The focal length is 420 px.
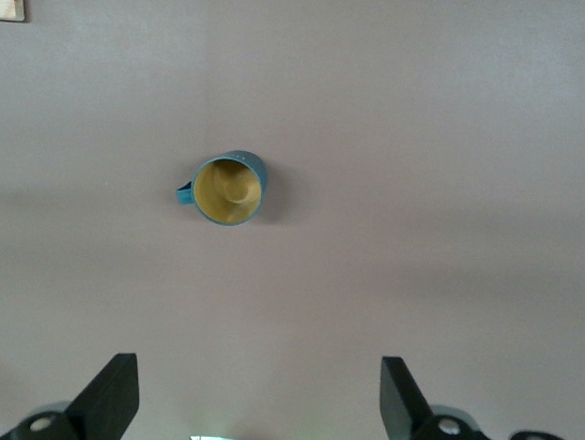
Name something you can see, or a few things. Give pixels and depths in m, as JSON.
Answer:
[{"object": "cup", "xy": [228, 188], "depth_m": 0.571}]

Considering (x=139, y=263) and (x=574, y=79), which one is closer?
(x=574, y=79)

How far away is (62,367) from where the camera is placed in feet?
2.185

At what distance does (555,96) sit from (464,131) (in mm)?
118

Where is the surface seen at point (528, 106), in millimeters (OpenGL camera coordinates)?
(303, 146, -526)

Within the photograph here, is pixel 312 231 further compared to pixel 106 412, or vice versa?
pixel 312 231

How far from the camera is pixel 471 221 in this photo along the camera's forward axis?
1.875ft

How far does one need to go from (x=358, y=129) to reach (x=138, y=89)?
0.295 metres

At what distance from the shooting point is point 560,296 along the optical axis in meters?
0.597

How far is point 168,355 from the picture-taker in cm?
65.2

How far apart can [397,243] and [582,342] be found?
322 millimetres

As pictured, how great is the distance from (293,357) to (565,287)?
1.345 ft

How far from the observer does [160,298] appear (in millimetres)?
624

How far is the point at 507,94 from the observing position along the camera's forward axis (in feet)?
1.717

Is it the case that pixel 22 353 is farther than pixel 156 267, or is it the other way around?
pixel 22 353

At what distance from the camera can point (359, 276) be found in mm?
601

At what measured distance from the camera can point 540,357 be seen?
2.050 feet

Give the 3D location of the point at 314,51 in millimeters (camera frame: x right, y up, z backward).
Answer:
(28, 212, -519)
